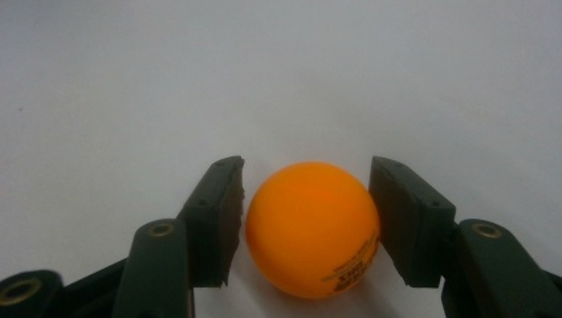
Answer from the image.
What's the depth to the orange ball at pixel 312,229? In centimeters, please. 7.3
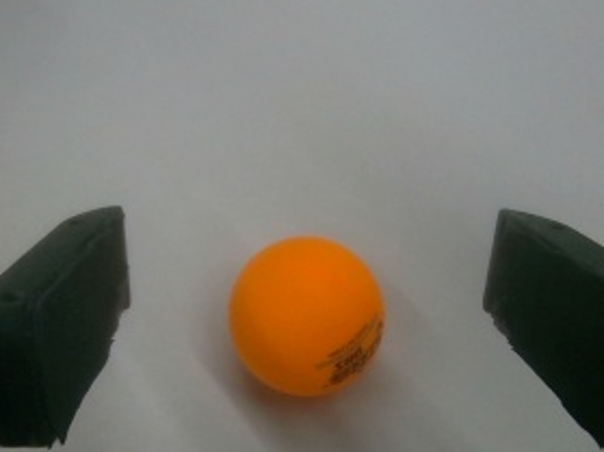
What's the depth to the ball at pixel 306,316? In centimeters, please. 10.8
